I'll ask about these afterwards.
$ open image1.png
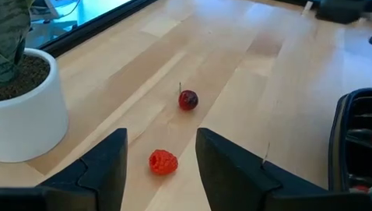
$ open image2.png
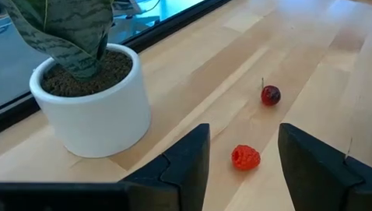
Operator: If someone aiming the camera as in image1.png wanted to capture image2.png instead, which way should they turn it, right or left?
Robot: left
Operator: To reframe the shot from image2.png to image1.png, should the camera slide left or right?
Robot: right
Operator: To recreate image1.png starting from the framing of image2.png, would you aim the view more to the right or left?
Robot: right
